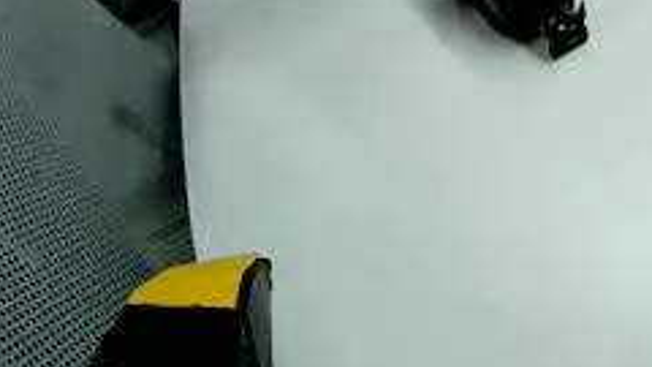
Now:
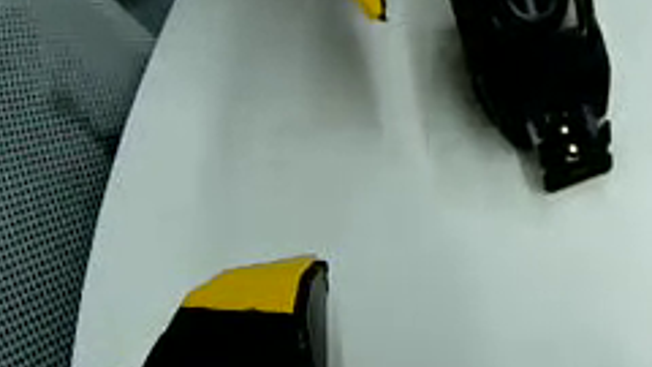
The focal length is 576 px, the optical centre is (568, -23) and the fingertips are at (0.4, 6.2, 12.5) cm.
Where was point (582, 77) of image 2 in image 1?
out of view
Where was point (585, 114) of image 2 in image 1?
[565, 10]
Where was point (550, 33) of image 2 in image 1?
out of view
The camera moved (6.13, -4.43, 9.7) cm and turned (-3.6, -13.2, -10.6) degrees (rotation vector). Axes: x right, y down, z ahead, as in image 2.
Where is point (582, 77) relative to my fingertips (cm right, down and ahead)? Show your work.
In image 1: out of view, so can't triangulate
Estimated depth ~ 18.8 cm
Right of the camera = (x - centre x) * depth / focal length = (582 - 568) * 18.8 / 576 = 0.5 cm
Down from the camera = (y - centre y) * depth / focal length = (77 - (-23)) * 18.8 / 576 = 3.3 cm
From the fingertips = (right, down, depth) - fingertips = (0.5, 3.3, 18.8) - (0.4, 6.2, 12.5) = (0.1, -2.9, 6.3) cm
Between the fingers? no
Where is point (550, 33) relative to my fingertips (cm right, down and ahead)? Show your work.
In image 1: out of view, so can't triangulate
Estimated depth ~ 18.2 cm
Right of the camera = (x - centre x) * depth / focal length = (550 - 568) * 18.2 / 576 = -0.6 cm
Down from the camera = (y - centre y) * depth / focal length = (33 - (-23)) * 18.2 / 576 = 1.8 cm
From the fingertips = (right, down, depth) - fingertips = (-0.6, 1.8, 18.2) - (0.4, 6.2, 12.5) = (-1.0, -4.4, 5.7) cm
Between the fingers? no
